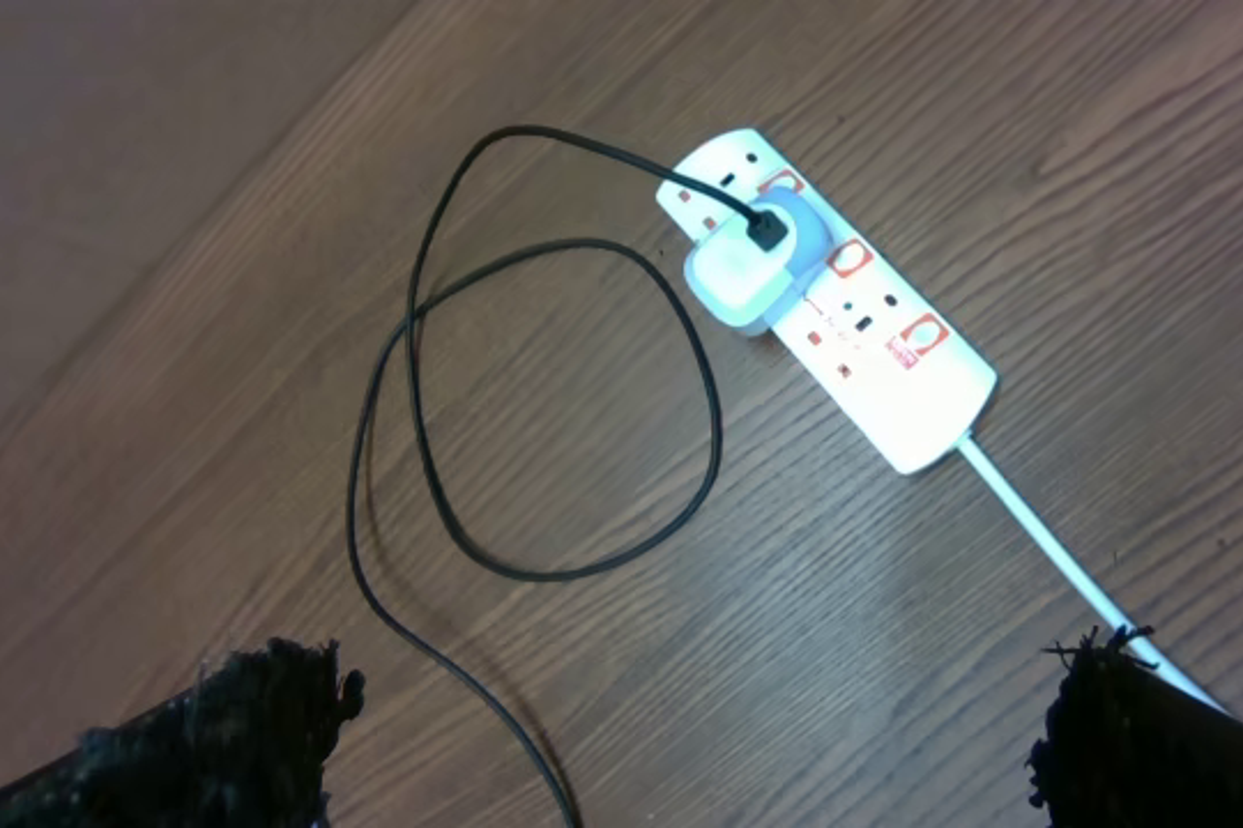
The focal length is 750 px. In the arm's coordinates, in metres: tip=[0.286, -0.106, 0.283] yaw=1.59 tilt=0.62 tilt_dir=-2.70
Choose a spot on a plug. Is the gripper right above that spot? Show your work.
Plug: pixel (751, 265)
Going straight down, the gripper lands at: (869, 554)
Error right in the picture ~ -0.047 m
Error up in the picture ~ 0.136 m
Picture right, in the arm's axes = (cos(yaw), sin(yaw)) = (cos(1.59), sin(1.59)) = (-0.019, 1.000)
Picture up, in the arm's axes = (-sin(yaw), cos(yaw)) = (-1.000, -0.019)
Move = error right * picture right + error up * picture up = -0.047 * (-0.019, 1.000) + 0.136 * (-1.000, -0.019) = (-0.135, -0.050) m
Goal = tip + move = (0.286, -0.106) + (-0.135, -0.050) = (0.151, -0.156) m
Distance to move = sqrt((-0.135)**2 + (-0.050)**2) = 0.144 m
Lined up (within 0.02 m)? 0.144 >= 0.02, so no
